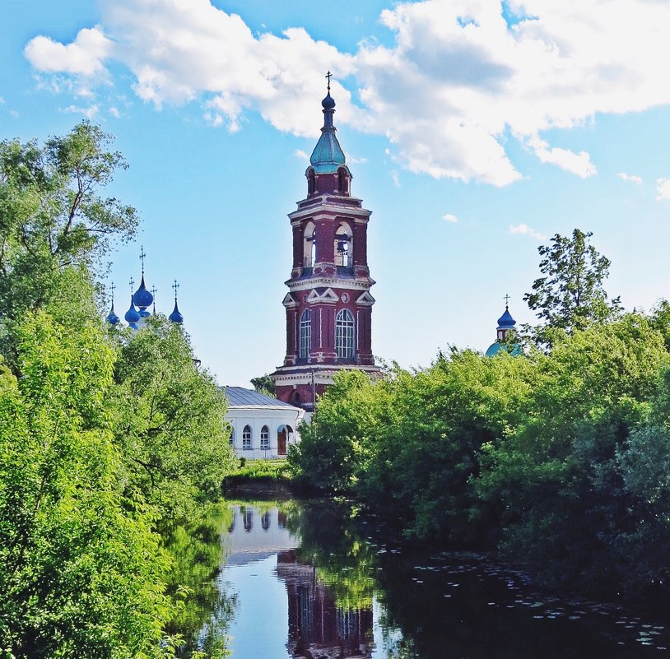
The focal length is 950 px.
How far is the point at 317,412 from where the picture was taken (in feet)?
198

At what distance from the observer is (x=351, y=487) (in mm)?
50281

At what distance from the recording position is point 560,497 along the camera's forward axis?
83.8 feet

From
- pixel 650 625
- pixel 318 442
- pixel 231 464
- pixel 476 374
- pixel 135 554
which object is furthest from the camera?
pixel 318 442

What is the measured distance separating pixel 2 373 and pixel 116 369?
1124 cm

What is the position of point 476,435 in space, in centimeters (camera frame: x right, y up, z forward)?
(504, -379, 3378)

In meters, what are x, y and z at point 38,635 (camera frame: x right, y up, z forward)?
(-3.48, -3.59, 11.10)

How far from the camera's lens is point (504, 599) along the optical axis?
83.1 feet

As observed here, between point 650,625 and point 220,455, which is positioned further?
point 220,455

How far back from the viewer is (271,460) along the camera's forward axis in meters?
76.0

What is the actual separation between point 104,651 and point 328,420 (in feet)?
150

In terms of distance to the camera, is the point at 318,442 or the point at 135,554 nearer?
the point at 135,554

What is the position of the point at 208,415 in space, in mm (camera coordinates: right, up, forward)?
(-4725, -3232, 35375)

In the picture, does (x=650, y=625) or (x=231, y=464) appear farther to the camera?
(x=231, y=464)

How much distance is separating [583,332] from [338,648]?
12.9 meters

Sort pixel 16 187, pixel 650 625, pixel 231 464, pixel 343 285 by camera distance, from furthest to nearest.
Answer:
pixel 343 285 > pixel 231 464 > pixel 16 187 > pixel 650 625

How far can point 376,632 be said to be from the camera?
75.5 ft

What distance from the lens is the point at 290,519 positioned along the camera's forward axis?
47.3 m

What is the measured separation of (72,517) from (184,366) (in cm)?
2138

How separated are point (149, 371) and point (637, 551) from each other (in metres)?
15.1

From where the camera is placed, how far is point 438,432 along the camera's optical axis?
34.2m

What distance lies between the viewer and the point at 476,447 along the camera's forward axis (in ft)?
110

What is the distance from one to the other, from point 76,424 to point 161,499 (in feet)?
54.4
